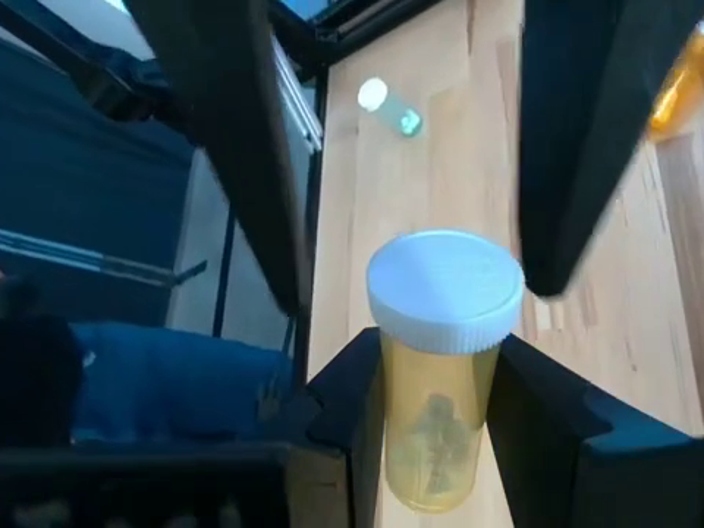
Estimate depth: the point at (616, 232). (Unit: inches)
Roughly 11.5 in.
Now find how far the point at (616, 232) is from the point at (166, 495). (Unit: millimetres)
Roughly 316 mm.
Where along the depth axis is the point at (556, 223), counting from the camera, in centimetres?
Roughly 7.5 cm.
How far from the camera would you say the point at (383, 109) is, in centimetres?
Roughly 40.4 cm.
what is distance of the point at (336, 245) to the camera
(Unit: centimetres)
Roughly 47.2 cm.
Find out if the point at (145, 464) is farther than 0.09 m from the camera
No.
